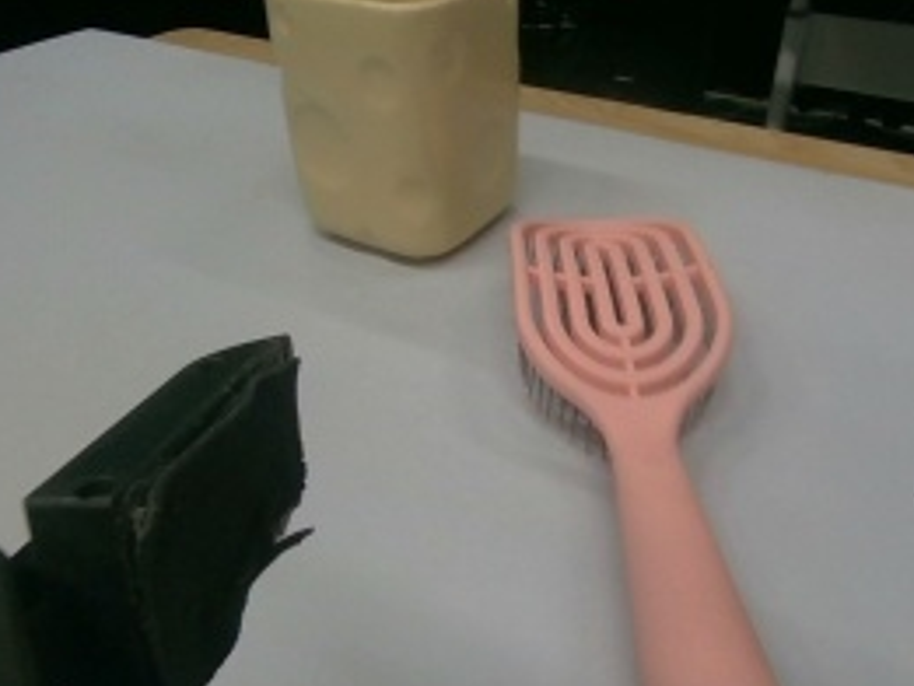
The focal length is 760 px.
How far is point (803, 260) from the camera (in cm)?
34.6
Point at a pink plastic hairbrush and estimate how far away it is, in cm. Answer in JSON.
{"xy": [621, 299], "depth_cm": 26.5}
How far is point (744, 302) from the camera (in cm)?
31.9
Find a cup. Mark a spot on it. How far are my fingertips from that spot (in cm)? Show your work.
Where the fingertips would meet: at (594, 382), depth ≈ 11.2 cm
Cup: at (393, 22), depth ≈ 27.2 cm
Forward = object depth - fingertip depth = 27.2 - 11.2 = 16.0 cm
Right of the fingertips ≈ -5.9 cm
Down from the fingertips ≈ -12.0 cm
Straight-line distance = √(forward² + right² + down²) = √(16.0² + (-5.9)² + (-12.0)²) = 20.9 cm
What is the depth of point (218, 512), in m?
0.074
